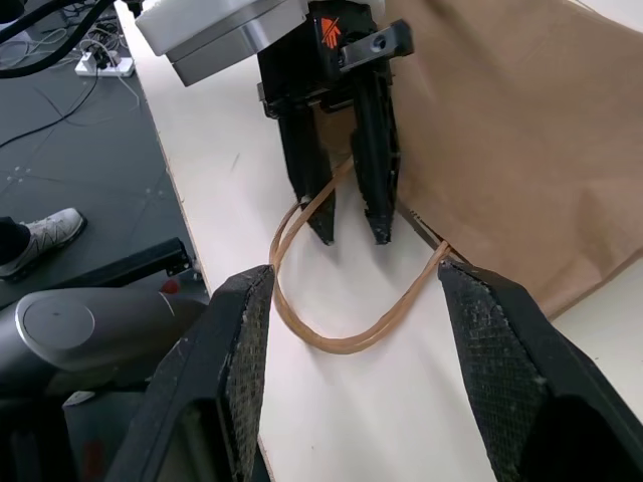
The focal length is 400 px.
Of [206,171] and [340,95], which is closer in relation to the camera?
[340,95]

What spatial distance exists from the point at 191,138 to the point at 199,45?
162 millimetres

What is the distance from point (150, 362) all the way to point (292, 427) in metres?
0.272

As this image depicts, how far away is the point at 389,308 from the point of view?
203mm

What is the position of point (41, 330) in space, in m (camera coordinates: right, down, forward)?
(-0.222, 0.072, 0.315)

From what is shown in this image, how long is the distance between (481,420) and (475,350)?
13mm

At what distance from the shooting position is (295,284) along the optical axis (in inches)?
8.49

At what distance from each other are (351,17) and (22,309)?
1.071ft

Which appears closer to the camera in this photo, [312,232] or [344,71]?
[344,71]

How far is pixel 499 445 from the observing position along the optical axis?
7.0cm

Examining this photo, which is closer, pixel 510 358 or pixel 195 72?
pixel 510 358

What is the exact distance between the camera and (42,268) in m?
1.063

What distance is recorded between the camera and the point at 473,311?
0.269 feet

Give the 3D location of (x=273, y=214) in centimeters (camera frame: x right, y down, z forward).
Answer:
(-2.6, -1.6, 24.0)

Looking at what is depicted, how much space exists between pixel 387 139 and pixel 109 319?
1.018 feet

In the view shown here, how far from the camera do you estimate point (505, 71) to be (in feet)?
0.652

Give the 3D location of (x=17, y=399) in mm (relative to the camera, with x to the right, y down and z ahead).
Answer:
(-241, 127, 315)

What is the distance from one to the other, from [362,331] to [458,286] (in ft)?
0.370

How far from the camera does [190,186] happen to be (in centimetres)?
25.8

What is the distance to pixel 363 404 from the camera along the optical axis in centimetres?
17.8

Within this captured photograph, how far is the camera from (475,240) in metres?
0.202

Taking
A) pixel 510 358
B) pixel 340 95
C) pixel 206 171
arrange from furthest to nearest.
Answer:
pixel 206 171, pixel 340 95, pixel 510 358

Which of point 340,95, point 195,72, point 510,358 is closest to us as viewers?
point 510,358
